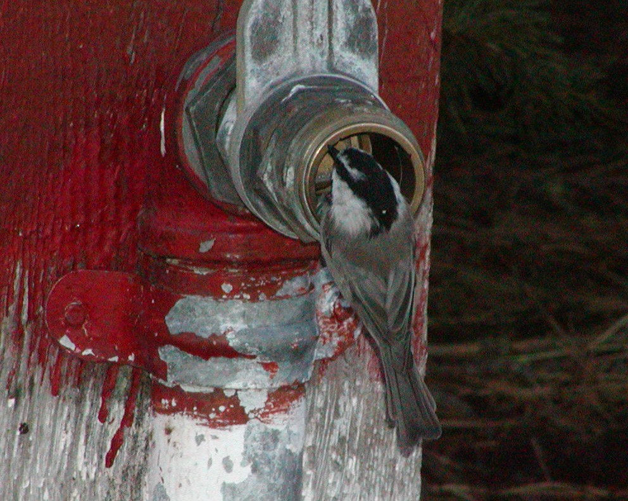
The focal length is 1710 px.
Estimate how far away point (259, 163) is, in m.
0.703
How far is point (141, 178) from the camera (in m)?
0.760
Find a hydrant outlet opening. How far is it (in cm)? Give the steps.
Pixel: (382, 152)
Edges: (306, 170), (421, 156)
Size in the image = sqrt((421 - 306)^2 + (170 - 156)^2) = 116 px
True size ≈ 4.8 cm
Distance = focal length * true size / size in the image = 1710 * 4.8 / 116 = 70.8 cm
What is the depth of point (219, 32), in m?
0.755
